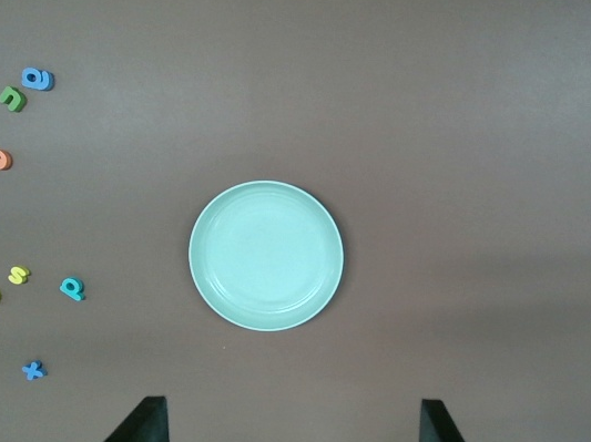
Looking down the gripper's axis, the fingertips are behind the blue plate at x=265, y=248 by 16.3 inches.
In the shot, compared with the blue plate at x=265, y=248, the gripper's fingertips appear lower.
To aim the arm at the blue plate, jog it 2.6 inches to the left and 0.7 inches up.
